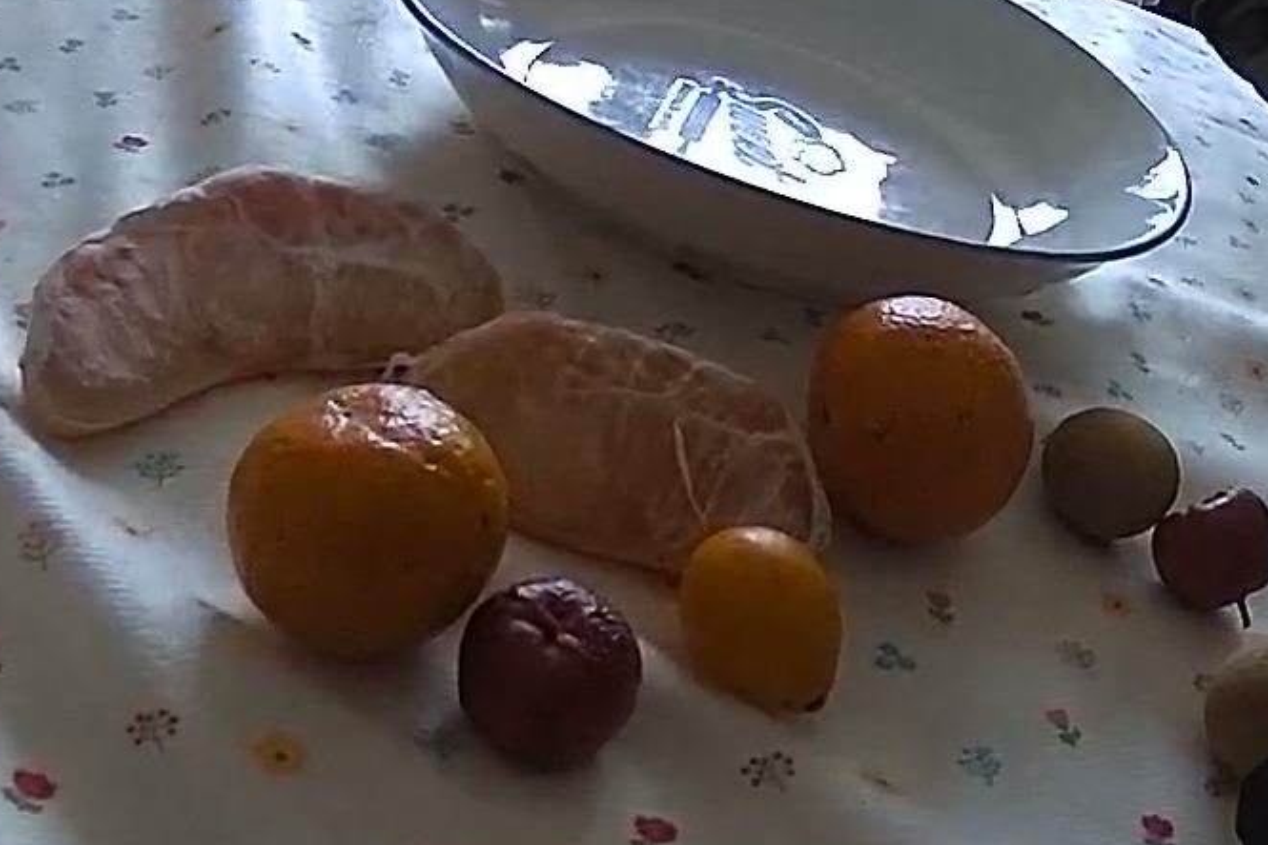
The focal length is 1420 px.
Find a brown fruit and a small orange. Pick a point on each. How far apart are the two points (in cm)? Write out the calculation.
Brown fruit: pixel (552, 668), depth ≈ 19.0 cm
Small orange: pixel (370, 496), depth ≈ 18.6 cm
Gap in the image plane ≈ 3.3 cm
Depth gap = 19.0 - 18.6 = 0.4 cm
Distance = √(gap in the image plane² + depth gap²) = √(3.3² + 0.4²) = 3.3 cm
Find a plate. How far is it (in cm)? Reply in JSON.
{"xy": [794, 100], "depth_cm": 37.7}
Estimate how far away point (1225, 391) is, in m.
0.338
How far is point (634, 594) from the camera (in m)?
0.226
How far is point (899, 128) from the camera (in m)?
0.380
